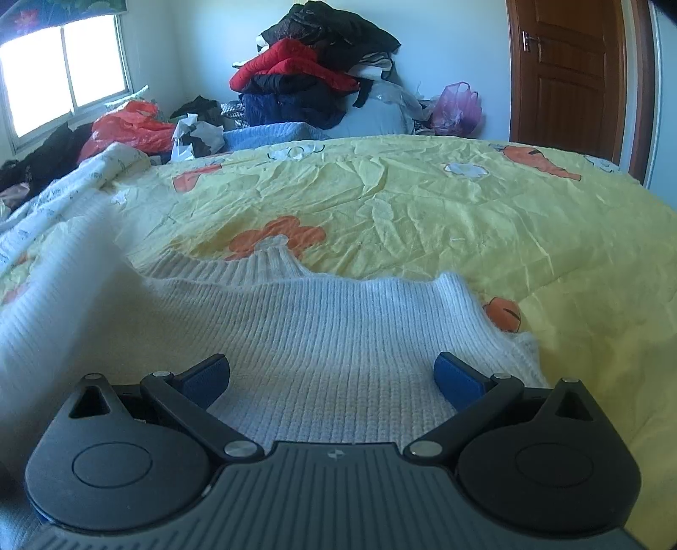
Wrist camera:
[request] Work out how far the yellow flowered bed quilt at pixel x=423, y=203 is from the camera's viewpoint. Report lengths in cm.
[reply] ~31 cm.
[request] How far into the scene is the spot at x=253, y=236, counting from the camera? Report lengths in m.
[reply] ~0.31 m.
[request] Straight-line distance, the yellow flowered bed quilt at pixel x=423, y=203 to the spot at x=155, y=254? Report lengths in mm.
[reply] ~293 mm.
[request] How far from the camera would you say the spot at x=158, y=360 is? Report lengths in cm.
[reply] ~15 cm.
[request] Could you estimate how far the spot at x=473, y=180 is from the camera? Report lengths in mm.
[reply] ~347 mm.
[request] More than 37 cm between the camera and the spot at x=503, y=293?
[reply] Nope.
